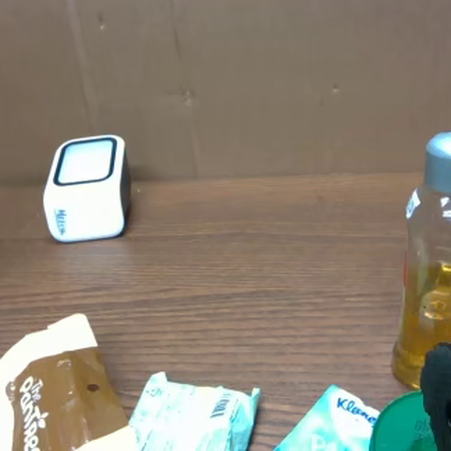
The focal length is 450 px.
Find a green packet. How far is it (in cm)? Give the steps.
Position in the image: (188, 418)
Edges: (135, 408), (251, 428)
Size in the image = sqrt((251 - 135)^2 + (428 - 408)^2) = 118 px
Actual size: about 7.3 cm
Distance from the camera = focal length * actual size / size in the image = 450 * 7.3 / 118 = 27.8 cm
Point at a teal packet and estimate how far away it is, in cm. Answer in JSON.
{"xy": [333, 429], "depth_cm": 24.5}
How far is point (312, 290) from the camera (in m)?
0.40
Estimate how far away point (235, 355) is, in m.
0.34
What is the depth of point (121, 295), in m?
0.42
